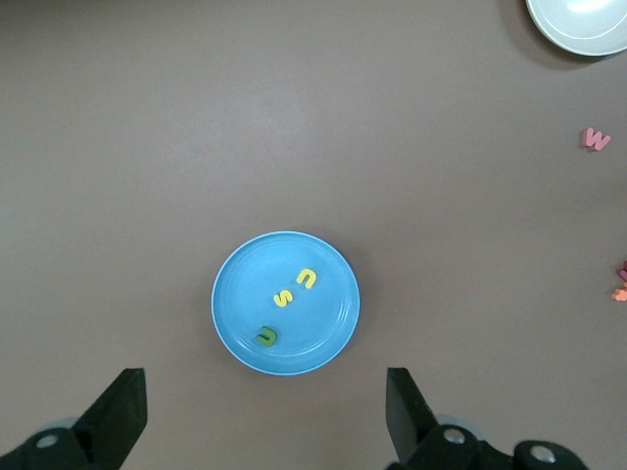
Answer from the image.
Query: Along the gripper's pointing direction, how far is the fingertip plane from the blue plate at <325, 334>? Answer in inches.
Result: Something like 15.4 inches.
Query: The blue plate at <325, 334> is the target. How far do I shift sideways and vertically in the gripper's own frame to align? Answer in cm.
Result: It's 5.4 centimetres to the right and 12.9 centimetres down in the gripper's frame.
